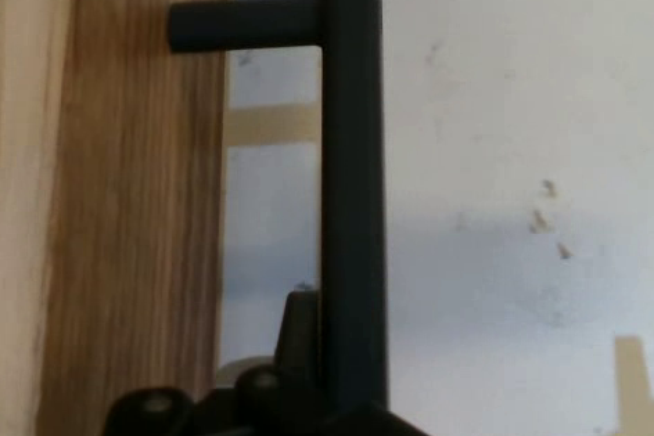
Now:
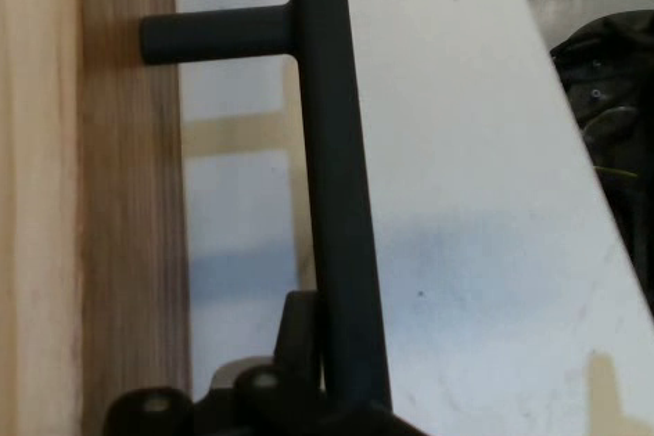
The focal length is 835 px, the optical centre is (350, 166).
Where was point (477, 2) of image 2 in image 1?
out of view
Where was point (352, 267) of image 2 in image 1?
moved
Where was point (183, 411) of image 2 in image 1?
on the gripper
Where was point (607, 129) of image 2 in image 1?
out of view
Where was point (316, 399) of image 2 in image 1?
on the gripper
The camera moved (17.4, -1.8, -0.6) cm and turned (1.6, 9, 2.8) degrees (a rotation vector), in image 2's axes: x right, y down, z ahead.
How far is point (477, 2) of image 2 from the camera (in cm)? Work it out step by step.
In image 1: out of view, so can't triangulate
Depth ≈ 29.9 cm
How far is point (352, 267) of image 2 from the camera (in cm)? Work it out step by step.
In image 1: it moved, so can't triangulate
Depth ≈ 18.1 cm
